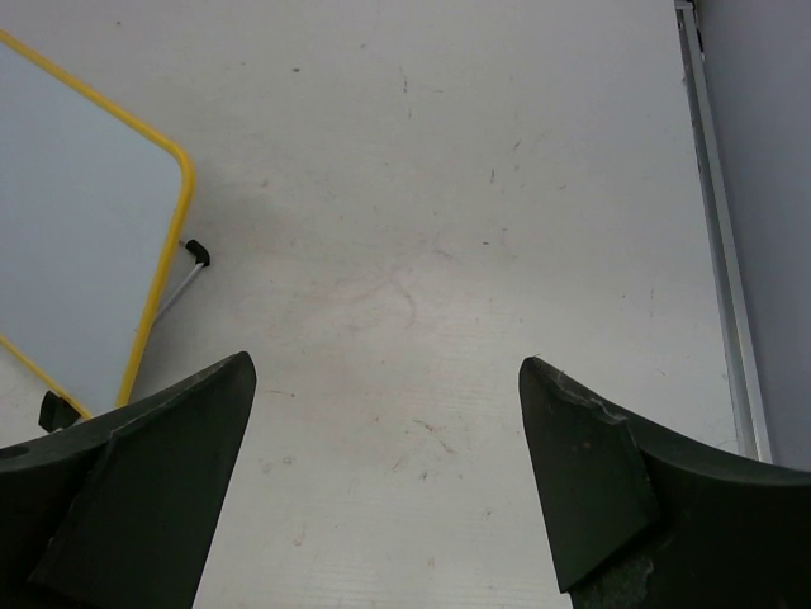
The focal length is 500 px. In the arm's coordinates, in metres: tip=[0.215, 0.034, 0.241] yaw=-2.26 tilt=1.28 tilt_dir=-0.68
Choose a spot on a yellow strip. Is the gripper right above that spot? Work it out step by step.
Yellow strip: pixel (161, 273)
Where the gripper would land: (404, 456)
Offset right in the image ~ -0.144 m
Offset up in the image ~ 0.093 m
Image right, in the arm's axes = (cos(yaw), sin(yaw)) = (cos(-2.26), sin(-2.26)) = (-0.636, -0.772)
Image up, in the arm's axes = (-sin(yaw), cos(yaw)) = (0.772, -0.636)
Move = offset right * image right + offset up * image up = -0.144 * (-0.636, -0.772) + 0.093 * (0.772, -0.636) = (0.163, 0.052) m
Target = tip + move = (0.215, 0.034) + (0.163, 0.052) = (0.378, 0.086) m
Distance to move = sqrt(0.163**2 + 0.052**2) = 0.171 m
Lined up (within 0.02 m)? 0.171 >= 0.02, so no
